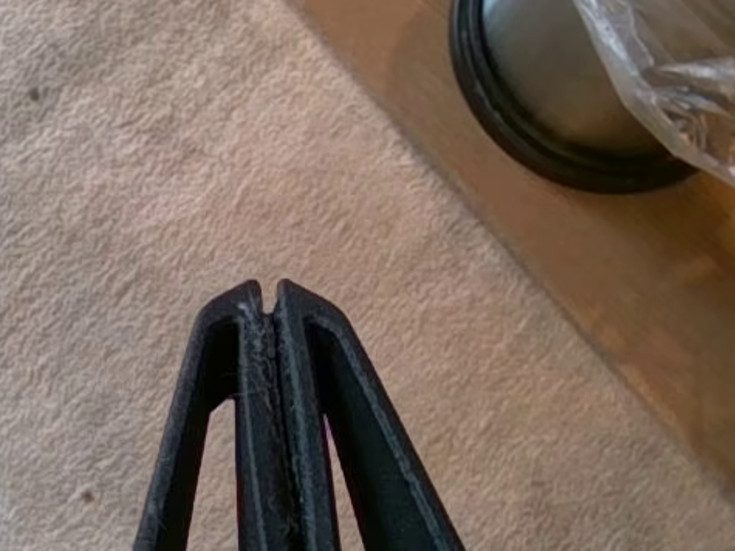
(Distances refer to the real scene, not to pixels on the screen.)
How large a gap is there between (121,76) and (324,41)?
0.490 ft

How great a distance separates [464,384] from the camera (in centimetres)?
72.0

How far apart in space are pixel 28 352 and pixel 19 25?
0.781 ft

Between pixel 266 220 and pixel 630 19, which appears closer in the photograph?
pixel 630 19

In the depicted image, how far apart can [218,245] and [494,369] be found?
0.209 m

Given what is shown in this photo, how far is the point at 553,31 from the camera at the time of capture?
2.286 feet

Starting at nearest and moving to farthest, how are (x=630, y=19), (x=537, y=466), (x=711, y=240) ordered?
(x=630, y=19) < (x=537, y=466) < (x=711, y=240)

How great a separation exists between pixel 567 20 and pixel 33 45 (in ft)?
1.177

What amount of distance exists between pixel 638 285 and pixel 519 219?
96 mm

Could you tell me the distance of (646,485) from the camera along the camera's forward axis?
73.0cm

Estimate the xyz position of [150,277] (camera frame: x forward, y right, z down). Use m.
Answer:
(0.691, -0.151, 0.002)

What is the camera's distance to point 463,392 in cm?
71.8

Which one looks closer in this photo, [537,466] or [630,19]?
[630,19]

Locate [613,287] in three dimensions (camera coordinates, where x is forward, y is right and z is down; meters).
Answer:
(0.761, 0.167, 0.011)

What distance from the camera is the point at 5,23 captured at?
0.713m

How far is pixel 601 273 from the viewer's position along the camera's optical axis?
2.497ft

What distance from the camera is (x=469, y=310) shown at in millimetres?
734

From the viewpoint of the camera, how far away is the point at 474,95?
76.7 cm

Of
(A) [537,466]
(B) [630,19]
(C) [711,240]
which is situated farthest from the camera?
(C) [711,240]

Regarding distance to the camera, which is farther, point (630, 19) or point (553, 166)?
point (553, 166)

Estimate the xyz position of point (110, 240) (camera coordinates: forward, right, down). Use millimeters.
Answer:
(691, -179, -24)

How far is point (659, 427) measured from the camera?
742 millimetres

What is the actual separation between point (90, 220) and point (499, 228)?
28.8 cm
